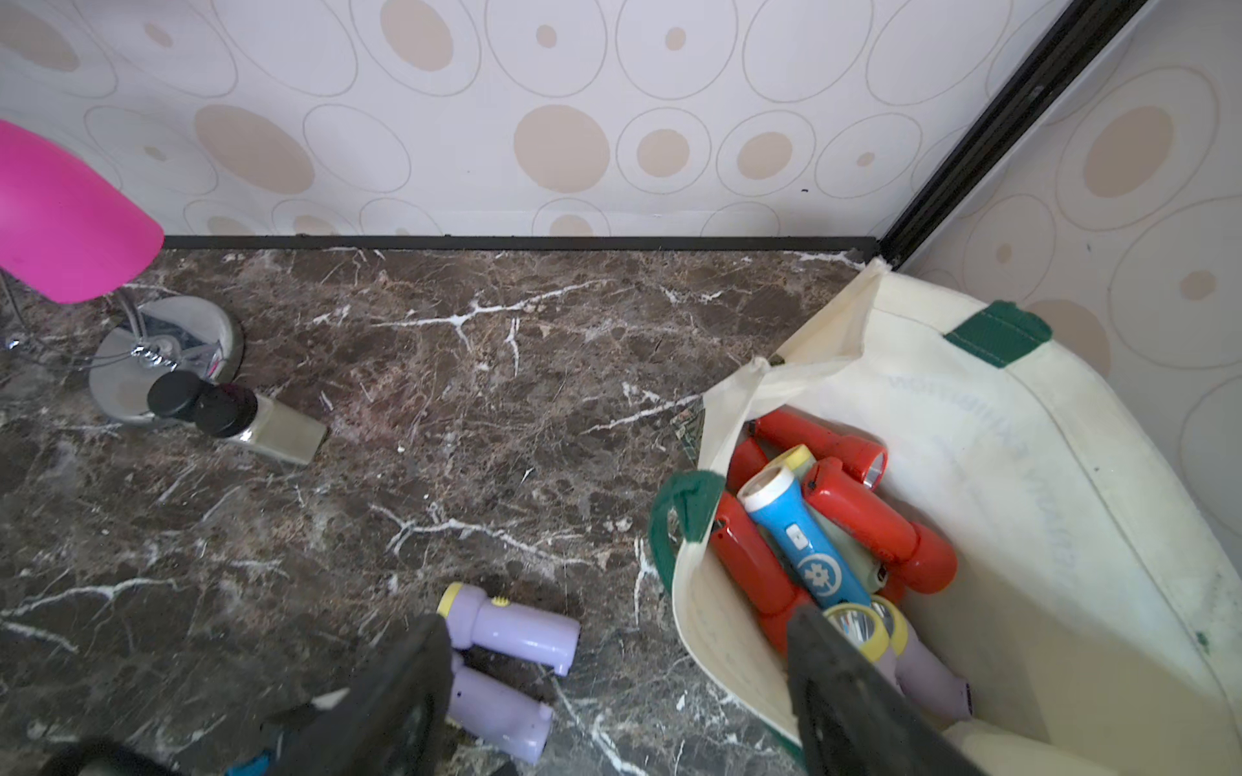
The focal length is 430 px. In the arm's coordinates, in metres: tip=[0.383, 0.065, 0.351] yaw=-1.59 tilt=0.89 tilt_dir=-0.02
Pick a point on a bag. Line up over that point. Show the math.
Bag: pixel (1084, 621)
Where the gripper would land: (621, 605)
Offset right in the image ≈ 0.282 m
Offset up in the image ≈ -0.005 m
Image right, in the arm's axes = (cos(yaw), sin(yaw)) = (cos(-1.59), sin(-1.59)) = (-0.019, -1.000)
Image up, in the arm's axes = (-sin(yaw), cos(yaw)) = (1.000, -0.019)
Move = offset right × image right + offset up × image up = 0.282 × (-0.019, -1.000) + (-0.005) × (1.000, -0.019) = (-0.010, -0.282) m
Goal = tip + move = (0.383, 0.065) + (-0.010, -0.282) = (0.373, -0.217) m
Distance to move = √((-0.010)² + (-0.282)²) = 0.282 m
Lined up before the move (within 0.02 m)? 0.282 ≥ 0.02, so no
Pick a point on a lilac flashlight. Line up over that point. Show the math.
Lilac flashlight: pixel (532, 634)
Where the gripper would land: (621, 605)
Offset right in the image ≈ -0.075 m
Offset up in the image ≈ -0.021 m
Image right, in the arm's axes = (cos(yaw), sin(yaw)) = (cos(-1.59), sin(-1.59)) = (-0.019, -1.000)
Image up, in the arm's axes = (-sin(yaw), cos(yaw)) = (1.000, -0.019)
Move = offset right × image right + offset up × image up = -0.075 × (-0.019, -1.000) + (-0.021) × (1.000, -0.019) = (-0.020, 0.075) m
Goal = tip + move = (0.383, 0.065) + (-0.020, 0.075) = (0.363, 0.140) m
Distance to move = √((-0.020)² + 0.075²) = 0.078 m
Lined up before the move (within 0.02 m)? 0.078 ≥ 0.02, so no
